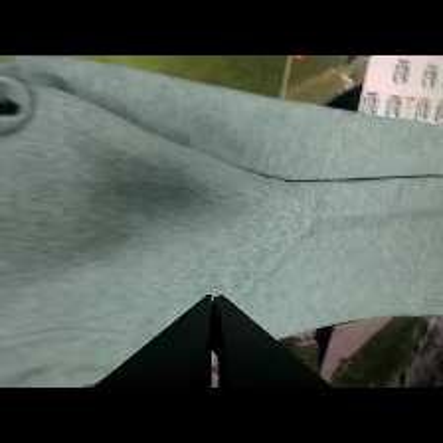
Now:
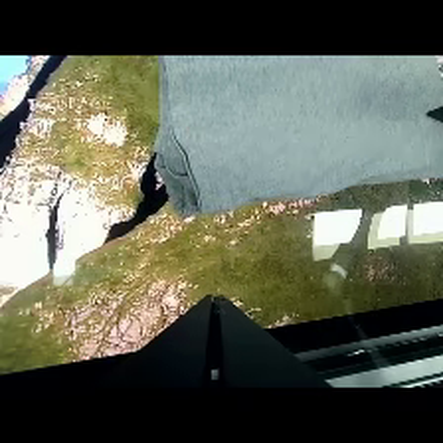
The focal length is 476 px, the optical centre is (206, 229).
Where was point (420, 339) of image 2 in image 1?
out of view
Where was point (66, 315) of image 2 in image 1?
out of view
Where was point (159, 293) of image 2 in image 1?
out of view
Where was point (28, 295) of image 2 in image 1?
out of view
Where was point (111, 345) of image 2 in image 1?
out of view
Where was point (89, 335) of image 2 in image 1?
out of view
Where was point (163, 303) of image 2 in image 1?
out of view
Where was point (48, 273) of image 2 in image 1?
out of view
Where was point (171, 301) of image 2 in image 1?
out of view
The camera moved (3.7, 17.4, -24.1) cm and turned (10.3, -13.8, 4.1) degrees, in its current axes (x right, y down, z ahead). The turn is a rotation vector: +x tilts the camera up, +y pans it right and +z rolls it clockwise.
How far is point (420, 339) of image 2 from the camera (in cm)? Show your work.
In image 1: out of view, so can't triangulate
Depth by eye ≈ 64.8 cm
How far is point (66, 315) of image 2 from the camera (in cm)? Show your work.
In image 1: out of view, so can't triangulate
Depth by eye ≈ 48.7 cm
